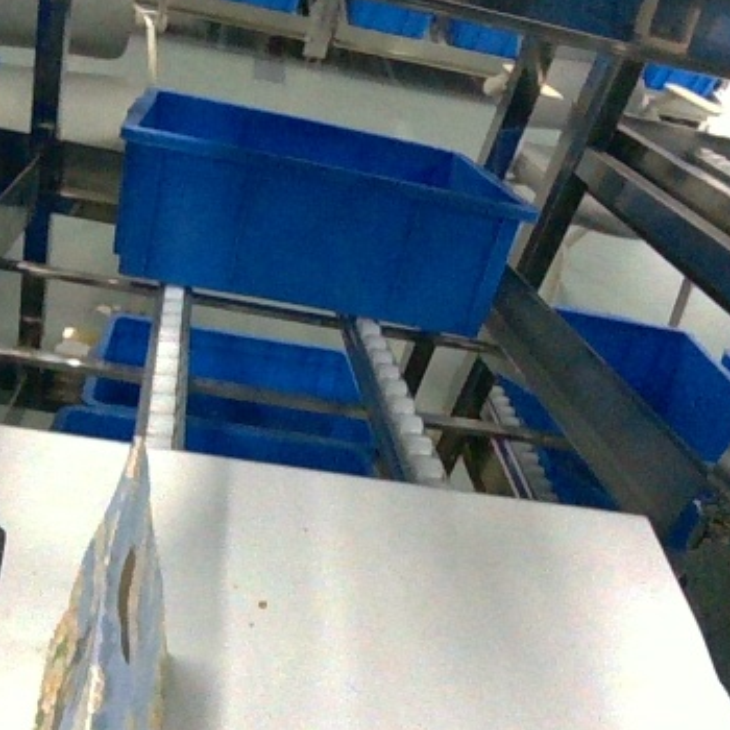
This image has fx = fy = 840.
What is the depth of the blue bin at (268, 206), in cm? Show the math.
Actual span ≈ 43.9 cm
Edge pixels: (124, 177), (506, 256)
Span in pixels = √((506 - 124)² + (256 - 177)²) = 390 px
Distance from the camera = focal length × actual span / span in pixels = 840 × 43.9 / 390 = 94.6 cm
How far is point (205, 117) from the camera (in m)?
1.149
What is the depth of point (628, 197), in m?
1.023
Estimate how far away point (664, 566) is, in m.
0.586
